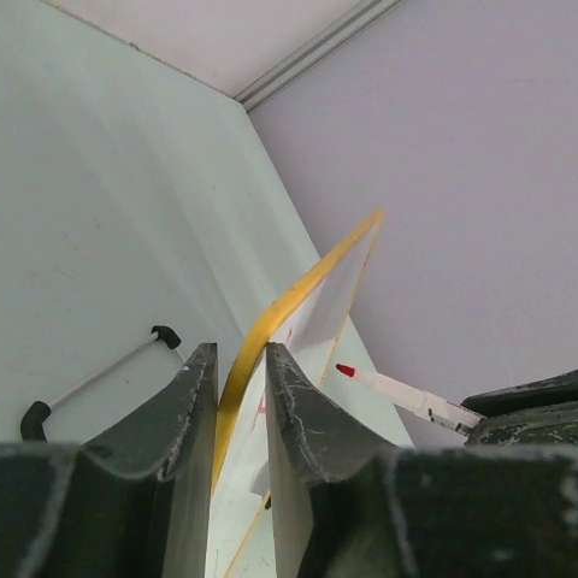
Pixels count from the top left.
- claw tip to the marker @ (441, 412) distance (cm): 9.5
